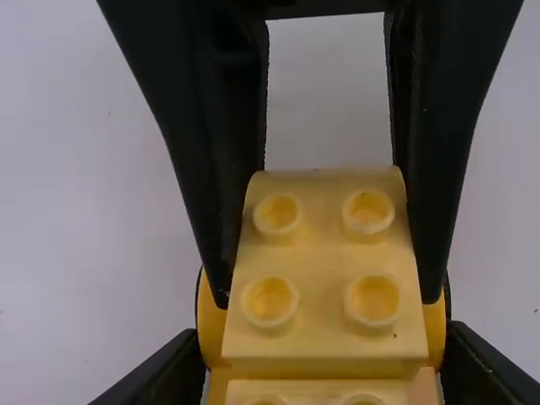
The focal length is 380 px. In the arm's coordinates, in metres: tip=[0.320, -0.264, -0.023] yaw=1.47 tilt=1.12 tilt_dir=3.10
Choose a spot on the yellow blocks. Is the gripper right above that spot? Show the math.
Yellow blocks: pixel (324, 307)
Where the gripper would land: (319, 347)
Error right in the image ≈ 0.004 m
Error up in the image ≈ -0.004 m
Image right, in the arm's axes = (cos(yaw), sin(yaw)) = (cos(1.47), sin(1.47)) = (0.101, 0.995)
Image up, in the arm's axes = (-sin(yaw), cos(yaw)) = (-0.995, 0.101)
Move = error right · image right + error up · image up = 0.004 · (0.101, 0.995) + (-0.004) · (-0.995, 0.101) = (0.004, 0.004) m
Target = tip + move = (0.320, -0.264) + (0.004, 0.004) = (0.324, -0.260) m
Length of the move = √(0.004² + 0.004²) = 0.006 m
Lined up (within 0.02 m)? 0.006 < 0.02, so yes
